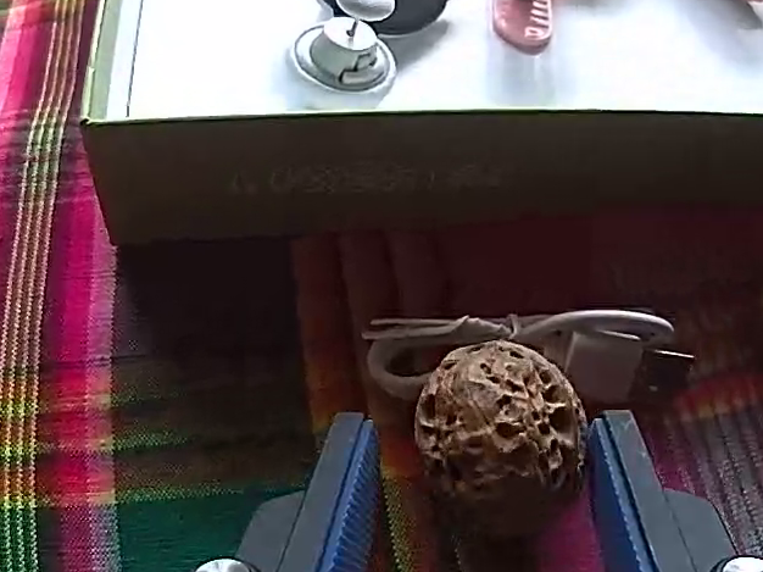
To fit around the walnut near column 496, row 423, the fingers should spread 2.6cm.
